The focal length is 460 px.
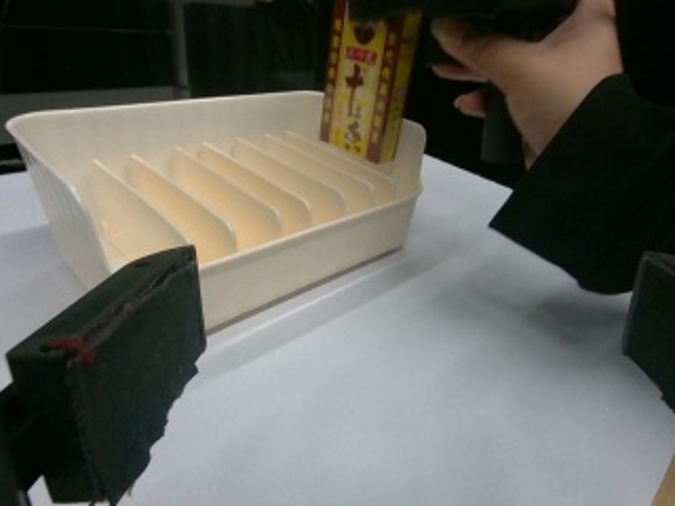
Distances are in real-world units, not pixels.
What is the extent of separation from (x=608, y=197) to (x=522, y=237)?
4.8cm

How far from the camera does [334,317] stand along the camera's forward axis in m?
0.28

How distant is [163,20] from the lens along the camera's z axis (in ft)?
5.93

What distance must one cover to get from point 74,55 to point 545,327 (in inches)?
75.52

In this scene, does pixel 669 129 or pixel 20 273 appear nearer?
pixel 669 129

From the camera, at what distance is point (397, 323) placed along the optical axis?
0.930 ft

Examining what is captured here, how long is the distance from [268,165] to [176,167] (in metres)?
0.07

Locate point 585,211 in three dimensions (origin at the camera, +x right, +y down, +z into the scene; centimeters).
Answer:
(12.6, -2.1, 22.4)

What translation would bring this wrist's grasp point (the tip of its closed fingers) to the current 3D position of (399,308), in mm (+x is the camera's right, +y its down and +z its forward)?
(23, 29, 184)

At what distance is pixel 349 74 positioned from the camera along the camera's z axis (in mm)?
327

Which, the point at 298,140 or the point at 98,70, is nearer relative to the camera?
the point at 298,140

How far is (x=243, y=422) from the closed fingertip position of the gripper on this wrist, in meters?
0.14

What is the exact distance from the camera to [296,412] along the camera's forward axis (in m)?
0.22

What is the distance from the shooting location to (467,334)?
0.28 meters

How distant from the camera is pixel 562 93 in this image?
0.22 m

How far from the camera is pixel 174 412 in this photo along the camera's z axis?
21.6 cm

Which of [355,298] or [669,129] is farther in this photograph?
[355,298]

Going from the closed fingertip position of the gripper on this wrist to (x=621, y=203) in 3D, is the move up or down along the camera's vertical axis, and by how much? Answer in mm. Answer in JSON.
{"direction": "up", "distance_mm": 32}

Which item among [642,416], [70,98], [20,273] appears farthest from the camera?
[70,98]

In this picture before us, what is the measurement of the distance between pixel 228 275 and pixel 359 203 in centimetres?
11.1

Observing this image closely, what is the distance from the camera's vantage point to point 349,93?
13.05 inches

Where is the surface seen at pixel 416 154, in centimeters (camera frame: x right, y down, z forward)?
(6.0, -7.4, 34.3)

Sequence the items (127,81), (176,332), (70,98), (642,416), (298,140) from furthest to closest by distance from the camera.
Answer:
(127,81)
(70,98)
(298,140)
(642,416)
(176,332)

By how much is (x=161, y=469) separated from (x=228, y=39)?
8.029 feet

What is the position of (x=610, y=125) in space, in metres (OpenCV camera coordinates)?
(0.132, -0.062, 0.212)

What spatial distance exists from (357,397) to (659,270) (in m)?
0.17

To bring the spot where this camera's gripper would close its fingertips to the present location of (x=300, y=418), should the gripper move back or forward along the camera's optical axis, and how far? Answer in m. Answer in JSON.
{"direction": "forward", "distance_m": 0.105}
